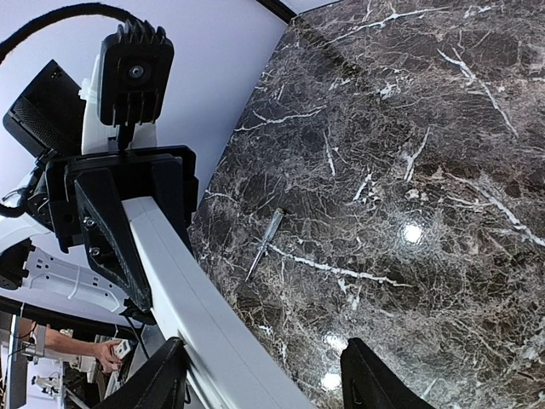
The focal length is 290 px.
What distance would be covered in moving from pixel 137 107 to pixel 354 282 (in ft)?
0.920

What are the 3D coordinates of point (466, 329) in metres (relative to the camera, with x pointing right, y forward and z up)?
(0.179, 0.200, -0.110)

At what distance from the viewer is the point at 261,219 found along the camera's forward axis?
0.486m

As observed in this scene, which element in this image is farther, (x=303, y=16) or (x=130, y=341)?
(x=130, y=341)

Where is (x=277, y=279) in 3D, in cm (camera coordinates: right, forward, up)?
(1.8, 41.2, -10.6)

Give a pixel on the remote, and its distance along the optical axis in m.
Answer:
(183, 290), 0.099 m

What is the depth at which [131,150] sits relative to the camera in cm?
17.1

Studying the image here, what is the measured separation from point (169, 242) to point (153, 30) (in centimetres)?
10.0

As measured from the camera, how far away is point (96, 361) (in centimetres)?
104.1

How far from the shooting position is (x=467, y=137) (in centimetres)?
25.2

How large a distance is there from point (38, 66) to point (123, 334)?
733 mm

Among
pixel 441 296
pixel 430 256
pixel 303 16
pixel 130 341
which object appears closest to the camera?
pixel 441 296

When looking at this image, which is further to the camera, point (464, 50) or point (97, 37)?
point (97, 37)

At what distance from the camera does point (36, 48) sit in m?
0.439

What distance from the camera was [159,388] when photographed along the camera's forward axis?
0.218 ft

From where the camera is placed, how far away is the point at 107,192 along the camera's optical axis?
5.32 inches

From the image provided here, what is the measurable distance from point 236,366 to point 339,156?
356 mm

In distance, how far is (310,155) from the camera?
44.1cm
